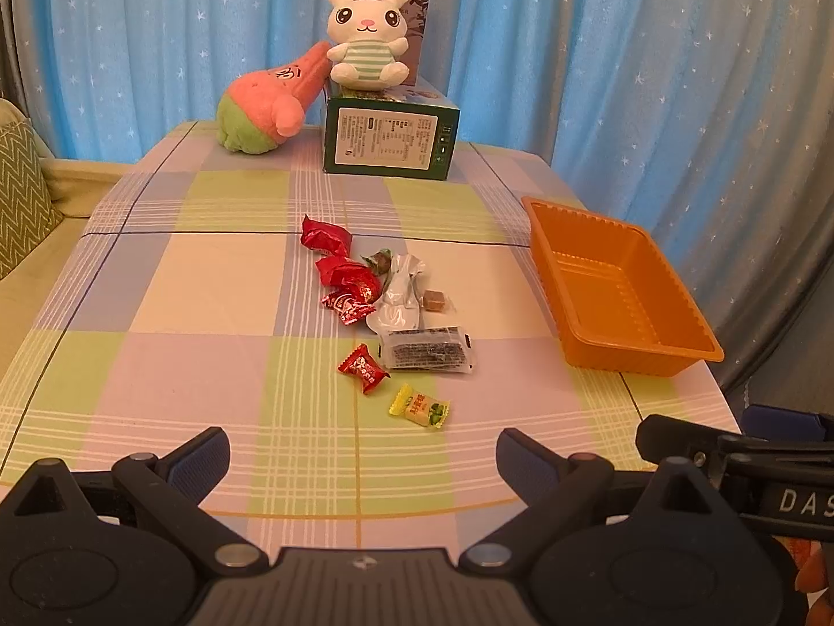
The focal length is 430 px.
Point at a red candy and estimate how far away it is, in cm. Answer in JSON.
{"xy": [364, 368], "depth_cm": 35.7}
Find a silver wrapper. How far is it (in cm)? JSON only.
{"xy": [401, 286], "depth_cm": 43.2}
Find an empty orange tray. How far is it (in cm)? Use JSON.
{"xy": [663, 347], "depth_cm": 35.2}
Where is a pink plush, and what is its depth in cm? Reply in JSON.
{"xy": [269, 108], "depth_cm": 60.9}
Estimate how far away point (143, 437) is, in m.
0.301
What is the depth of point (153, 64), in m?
0.905
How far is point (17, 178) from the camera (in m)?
0.854
